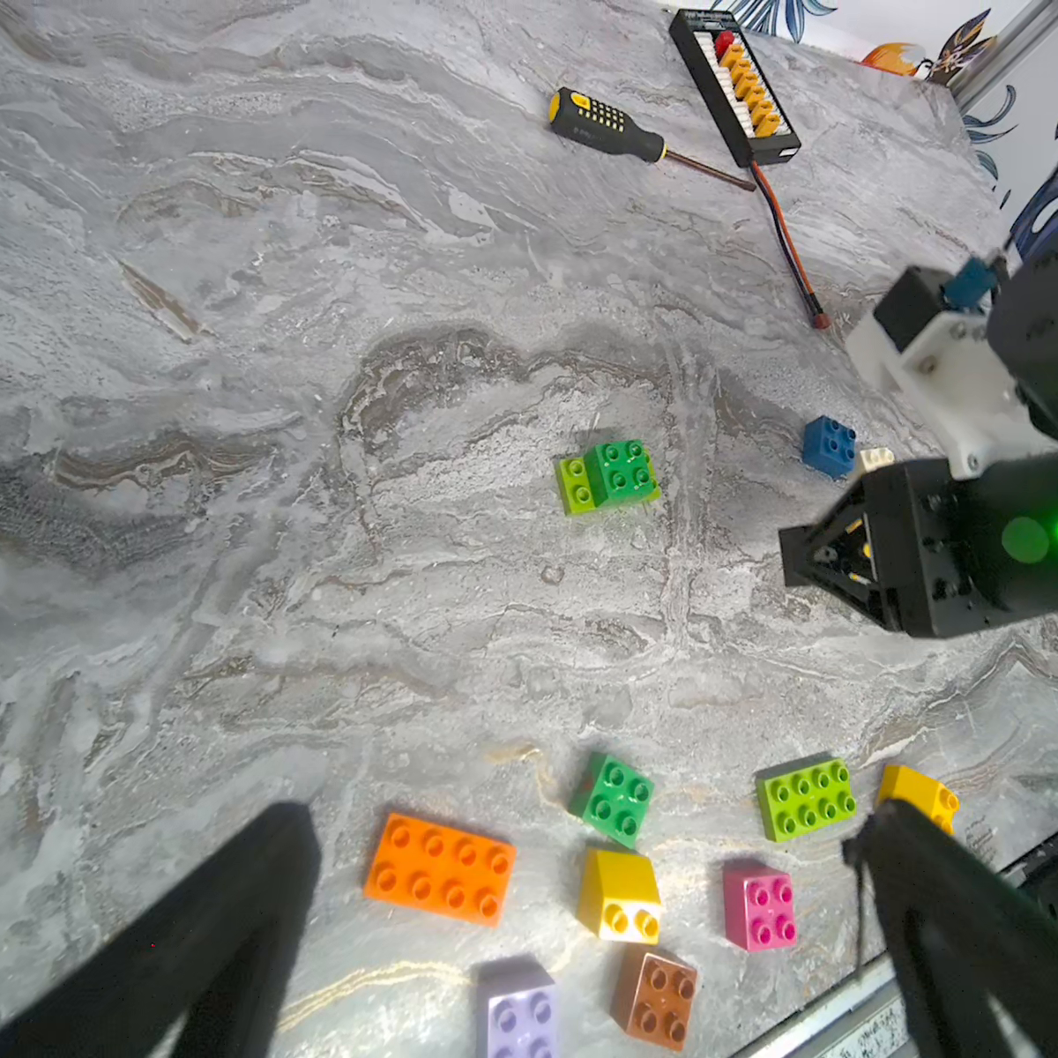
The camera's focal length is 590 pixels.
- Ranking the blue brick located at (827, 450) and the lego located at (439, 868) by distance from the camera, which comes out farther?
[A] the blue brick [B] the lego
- A
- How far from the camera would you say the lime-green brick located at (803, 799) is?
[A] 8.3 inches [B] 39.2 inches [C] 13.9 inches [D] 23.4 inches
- C
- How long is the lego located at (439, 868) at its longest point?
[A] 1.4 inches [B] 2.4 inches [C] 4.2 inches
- B
